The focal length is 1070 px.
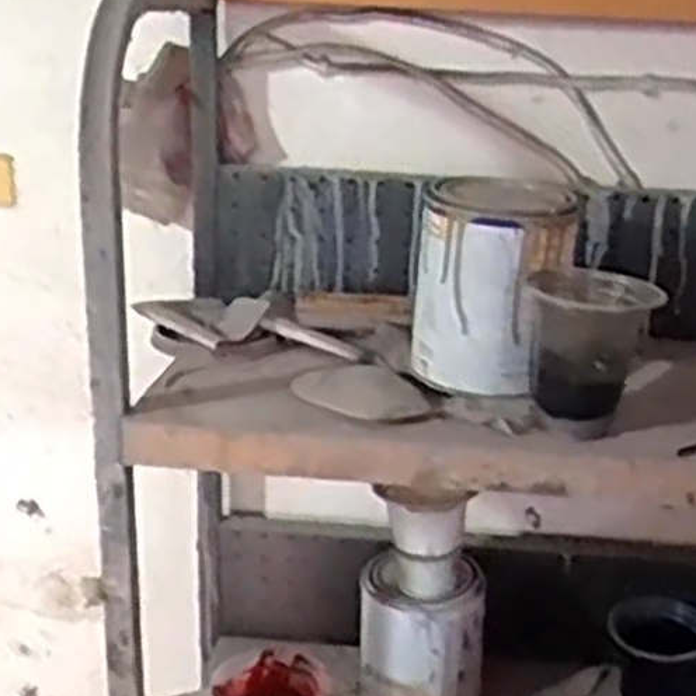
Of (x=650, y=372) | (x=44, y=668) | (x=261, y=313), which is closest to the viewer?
(x=650, y=372)

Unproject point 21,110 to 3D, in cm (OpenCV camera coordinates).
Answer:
(-29.4, -21.5, 99.7)

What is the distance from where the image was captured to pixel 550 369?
2.265 ft

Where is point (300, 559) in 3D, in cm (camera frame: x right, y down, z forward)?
(-4.6, 20.5, 103.7)

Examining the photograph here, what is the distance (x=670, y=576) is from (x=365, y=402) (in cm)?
47.1

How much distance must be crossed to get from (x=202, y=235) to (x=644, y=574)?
0.527 m

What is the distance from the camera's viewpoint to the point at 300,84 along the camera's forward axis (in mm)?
944

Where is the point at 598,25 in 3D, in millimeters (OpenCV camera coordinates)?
(212, -273, 910)

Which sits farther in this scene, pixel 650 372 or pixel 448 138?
pixel 448 138

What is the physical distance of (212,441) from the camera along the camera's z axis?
69.5cm

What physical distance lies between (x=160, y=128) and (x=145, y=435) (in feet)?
1.118

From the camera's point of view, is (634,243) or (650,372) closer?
(650,372)

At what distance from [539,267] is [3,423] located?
2.044 ft

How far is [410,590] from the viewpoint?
3.051ft

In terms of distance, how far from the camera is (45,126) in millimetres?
999

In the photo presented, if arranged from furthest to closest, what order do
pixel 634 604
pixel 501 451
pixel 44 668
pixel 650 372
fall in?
pixel 44 668
pixel 634 604
pixel 650 372
pixel 501 451

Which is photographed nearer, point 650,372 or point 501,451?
point 501,451

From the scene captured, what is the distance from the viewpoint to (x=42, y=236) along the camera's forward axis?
1025mm

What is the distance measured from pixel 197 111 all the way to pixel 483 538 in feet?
1.595

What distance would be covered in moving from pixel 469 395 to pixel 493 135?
0.298 meters

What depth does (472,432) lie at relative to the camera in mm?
704

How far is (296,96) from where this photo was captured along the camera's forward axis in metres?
0.949

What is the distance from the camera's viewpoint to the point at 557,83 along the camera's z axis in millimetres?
928
